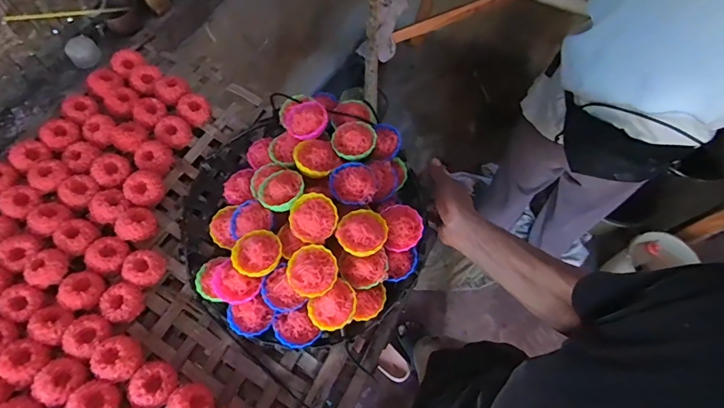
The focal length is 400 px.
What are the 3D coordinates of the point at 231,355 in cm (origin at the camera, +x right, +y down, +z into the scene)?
(-16.8, 19.5, 51.4)

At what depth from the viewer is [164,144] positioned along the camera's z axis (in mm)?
630

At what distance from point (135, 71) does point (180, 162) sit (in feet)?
0.621

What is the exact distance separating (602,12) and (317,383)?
826 millimetres

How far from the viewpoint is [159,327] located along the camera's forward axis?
52.3 centimetres

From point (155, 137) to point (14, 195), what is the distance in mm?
199

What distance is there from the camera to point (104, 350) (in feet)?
1.567

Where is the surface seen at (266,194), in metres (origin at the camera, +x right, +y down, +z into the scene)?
(-0.126, -0.013, 0.527)

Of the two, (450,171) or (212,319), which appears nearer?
(212,319)

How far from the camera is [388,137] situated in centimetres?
57.3

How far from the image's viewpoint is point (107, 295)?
0.513 m

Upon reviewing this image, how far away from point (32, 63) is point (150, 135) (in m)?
0.406

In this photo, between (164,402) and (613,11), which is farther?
(613,11)

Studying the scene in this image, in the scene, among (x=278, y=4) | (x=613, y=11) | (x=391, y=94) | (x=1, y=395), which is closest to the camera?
(x=1, y=395)

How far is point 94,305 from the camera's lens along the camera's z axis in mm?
522

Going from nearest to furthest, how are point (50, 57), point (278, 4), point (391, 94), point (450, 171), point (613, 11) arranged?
point (613, 11), point (50, 57), point (278, 4), point (450, 171), point (391, 94)

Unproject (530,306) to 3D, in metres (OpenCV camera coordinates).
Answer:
(0.212, 0.129, 0.503)

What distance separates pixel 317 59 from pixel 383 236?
54.91 inches

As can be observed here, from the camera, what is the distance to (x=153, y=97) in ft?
2.193

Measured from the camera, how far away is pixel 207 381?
0.502 metres

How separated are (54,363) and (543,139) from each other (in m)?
1.069

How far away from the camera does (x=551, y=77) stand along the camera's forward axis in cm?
88.5

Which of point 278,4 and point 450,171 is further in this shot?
point 450,171
